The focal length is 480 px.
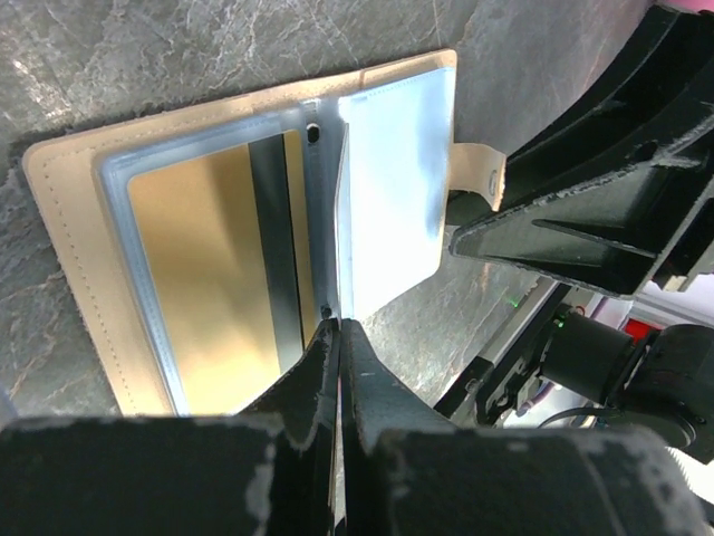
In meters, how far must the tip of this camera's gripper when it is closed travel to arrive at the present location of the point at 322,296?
0.040

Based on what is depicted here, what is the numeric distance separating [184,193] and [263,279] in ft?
0.141

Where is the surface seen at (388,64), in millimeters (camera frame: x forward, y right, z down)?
(172, 11, -72)

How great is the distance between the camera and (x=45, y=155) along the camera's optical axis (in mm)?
104

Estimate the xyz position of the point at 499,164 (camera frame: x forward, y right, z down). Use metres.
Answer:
(0.200, 0.059, -0.043)

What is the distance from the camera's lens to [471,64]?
0.689ft

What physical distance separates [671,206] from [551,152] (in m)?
0.051

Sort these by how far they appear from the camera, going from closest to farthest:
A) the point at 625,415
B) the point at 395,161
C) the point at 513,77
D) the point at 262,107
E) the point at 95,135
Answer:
the point at 95,135 → the point at 262,107 → the point at 395,161 → the point at 513,77 → the point at 625,415

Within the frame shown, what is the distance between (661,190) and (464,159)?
78 mm

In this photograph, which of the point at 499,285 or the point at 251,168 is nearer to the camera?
the point at 251,168

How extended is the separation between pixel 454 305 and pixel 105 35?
22.4cm

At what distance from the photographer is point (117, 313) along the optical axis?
12.9 cm

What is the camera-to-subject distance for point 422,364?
11.13 inches

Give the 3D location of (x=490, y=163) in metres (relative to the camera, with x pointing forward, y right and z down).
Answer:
(0.204, 0.056, -0.044)

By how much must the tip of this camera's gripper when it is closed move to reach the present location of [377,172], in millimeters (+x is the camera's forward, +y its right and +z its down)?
(32, 13, -54)

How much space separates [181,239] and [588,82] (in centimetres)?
28.9

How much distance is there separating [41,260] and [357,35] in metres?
0.115

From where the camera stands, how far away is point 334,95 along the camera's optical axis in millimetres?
157

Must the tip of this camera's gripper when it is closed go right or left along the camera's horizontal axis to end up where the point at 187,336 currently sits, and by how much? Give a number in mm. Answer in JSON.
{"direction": "left", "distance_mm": 47}

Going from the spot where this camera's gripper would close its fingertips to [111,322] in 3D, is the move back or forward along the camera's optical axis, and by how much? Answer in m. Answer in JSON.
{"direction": "back", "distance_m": 0.021}

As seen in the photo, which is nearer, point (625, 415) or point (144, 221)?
point (144, 221)

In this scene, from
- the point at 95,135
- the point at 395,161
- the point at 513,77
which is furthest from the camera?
the point at 513,77

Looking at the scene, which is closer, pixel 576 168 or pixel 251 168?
pixel 251 168

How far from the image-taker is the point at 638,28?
20.0cm

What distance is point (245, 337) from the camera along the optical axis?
6.51 inches

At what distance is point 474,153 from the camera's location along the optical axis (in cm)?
20.7

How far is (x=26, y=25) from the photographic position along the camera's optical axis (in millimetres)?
94
